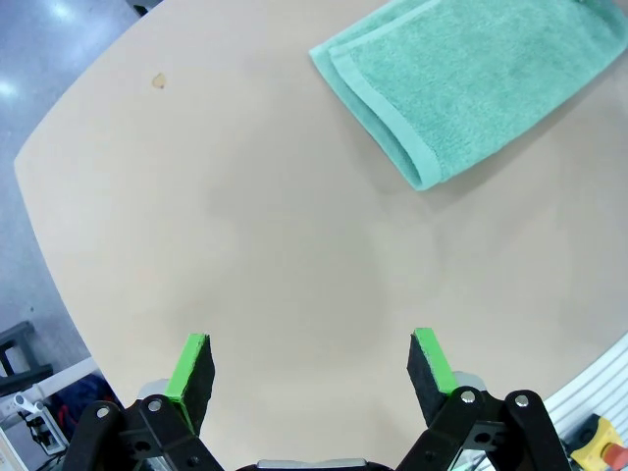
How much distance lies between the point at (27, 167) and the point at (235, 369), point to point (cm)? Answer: 37.8 cm
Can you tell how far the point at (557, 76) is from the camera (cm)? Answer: Somewhere near 26.6 cm.
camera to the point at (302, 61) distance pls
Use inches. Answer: It's 11.9 in away.
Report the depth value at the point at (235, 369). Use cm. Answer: Roughly 32.9 cm.
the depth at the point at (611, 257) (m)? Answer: Looks like 0.268 m.
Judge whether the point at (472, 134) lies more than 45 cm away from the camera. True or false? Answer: False
